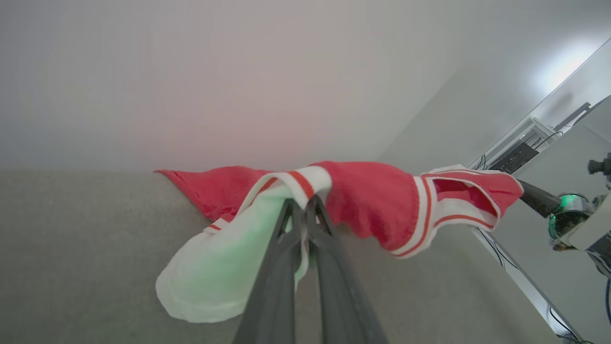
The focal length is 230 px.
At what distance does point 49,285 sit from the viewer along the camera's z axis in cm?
15.0

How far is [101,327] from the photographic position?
151 millimetres
